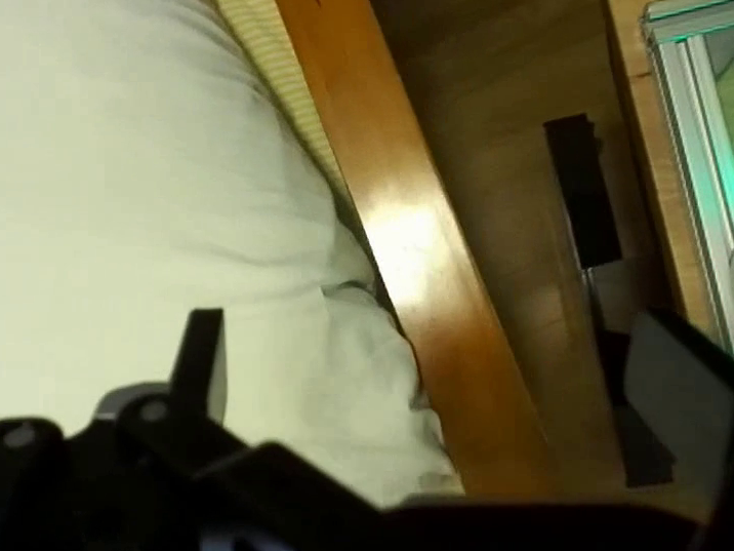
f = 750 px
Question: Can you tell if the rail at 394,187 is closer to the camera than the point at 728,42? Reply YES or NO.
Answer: YES.

